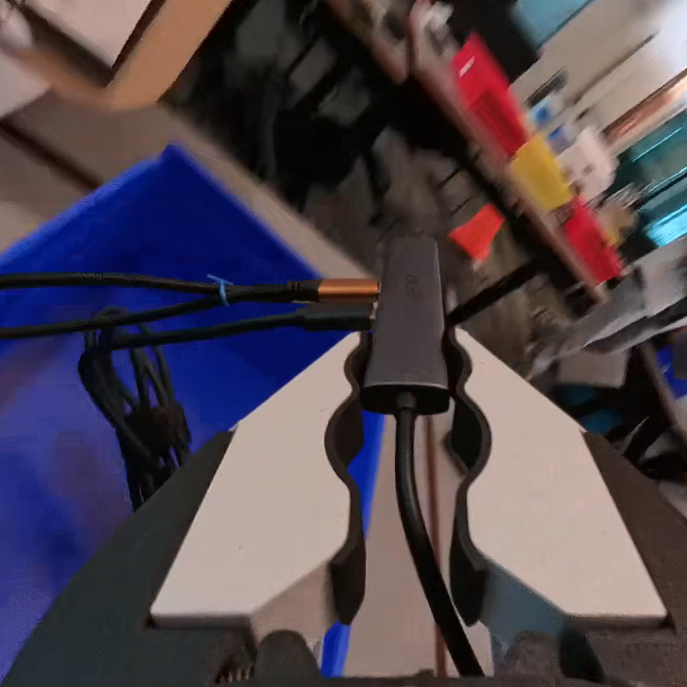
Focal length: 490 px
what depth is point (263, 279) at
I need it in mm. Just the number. 381
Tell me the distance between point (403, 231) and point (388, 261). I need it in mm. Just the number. 2689
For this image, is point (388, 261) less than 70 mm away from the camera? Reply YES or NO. NO
